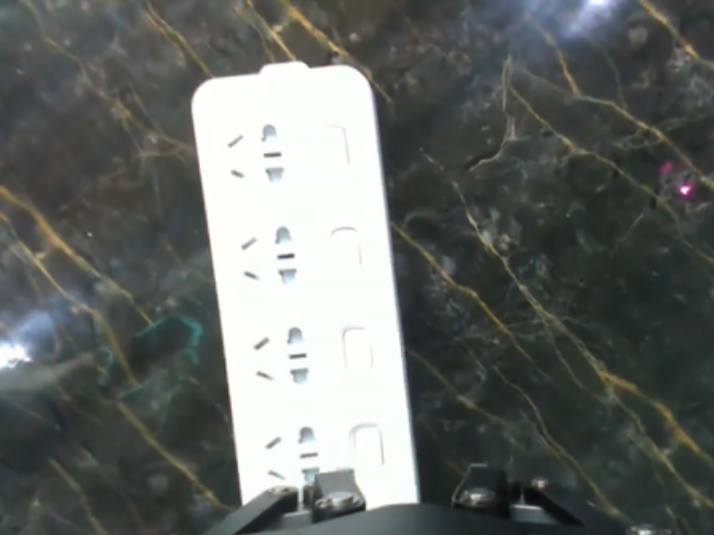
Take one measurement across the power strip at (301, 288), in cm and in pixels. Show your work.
Real span ≈ 7.0 cm
Opposite edges: (218, 298), (393, 278)
Apparent span = √((393 - 218)² + (298 - 278)²) = 176 px
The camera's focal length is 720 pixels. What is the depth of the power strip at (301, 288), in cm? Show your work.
Depth = focal length · real span / apparent span = 720 · 7.0 / 176 = 28.6 cm
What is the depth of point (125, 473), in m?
0.320
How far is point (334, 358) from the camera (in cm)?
29.1
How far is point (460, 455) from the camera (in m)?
0.320
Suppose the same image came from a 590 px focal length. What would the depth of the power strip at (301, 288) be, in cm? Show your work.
Depth = focal length · real span / apparent span = 590 · 7.0 / 176 = 23.5 cm
